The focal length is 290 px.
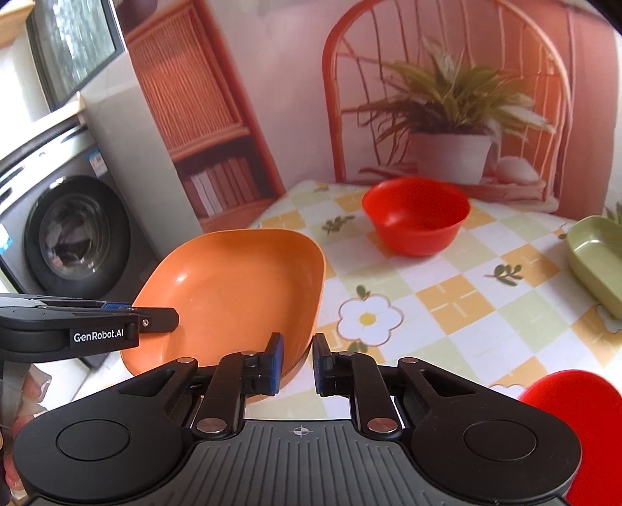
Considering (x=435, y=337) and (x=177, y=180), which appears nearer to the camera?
(x=435, y=337)

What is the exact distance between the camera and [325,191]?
17.98 inches

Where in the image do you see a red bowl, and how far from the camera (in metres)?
(416, 214), 0.322 metres

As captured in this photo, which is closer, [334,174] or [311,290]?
[311,290]

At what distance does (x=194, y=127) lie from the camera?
1.607ft

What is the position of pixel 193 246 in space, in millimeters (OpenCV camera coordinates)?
(-83, -21, 225)

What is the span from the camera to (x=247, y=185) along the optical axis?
0.58 meters

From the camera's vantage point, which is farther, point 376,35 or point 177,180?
point 177,180

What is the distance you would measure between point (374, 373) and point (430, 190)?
288 millimetres

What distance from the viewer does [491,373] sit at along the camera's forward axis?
0.17 metres

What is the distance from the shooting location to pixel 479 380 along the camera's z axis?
0.17 m

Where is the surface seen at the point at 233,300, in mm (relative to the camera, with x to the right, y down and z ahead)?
(-46, 21, 205)

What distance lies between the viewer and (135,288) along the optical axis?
1.17 metres

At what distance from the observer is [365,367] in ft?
0.28

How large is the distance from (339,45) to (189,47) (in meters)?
0.26

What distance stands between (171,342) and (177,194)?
3.199 feet

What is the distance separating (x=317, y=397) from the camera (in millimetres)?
202

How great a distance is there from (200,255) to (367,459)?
0.21 meters

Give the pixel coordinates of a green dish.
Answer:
[599, 257]
